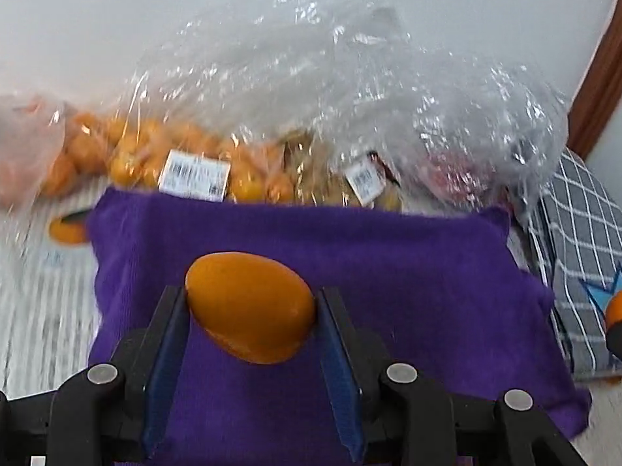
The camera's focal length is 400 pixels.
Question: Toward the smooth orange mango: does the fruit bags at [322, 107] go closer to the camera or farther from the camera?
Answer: Closer.

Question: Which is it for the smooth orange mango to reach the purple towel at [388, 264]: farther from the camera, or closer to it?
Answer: Farther.

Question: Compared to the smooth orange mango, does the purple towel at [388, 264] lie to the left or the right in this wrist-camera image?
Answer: Right.

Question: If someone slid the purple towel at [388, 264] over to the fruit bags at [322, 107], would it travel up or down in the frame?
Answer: Up.

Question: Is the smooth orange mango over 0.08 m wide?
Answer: No.

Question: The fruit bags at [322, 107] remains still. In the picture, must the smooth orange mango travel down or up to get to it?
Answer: Up.

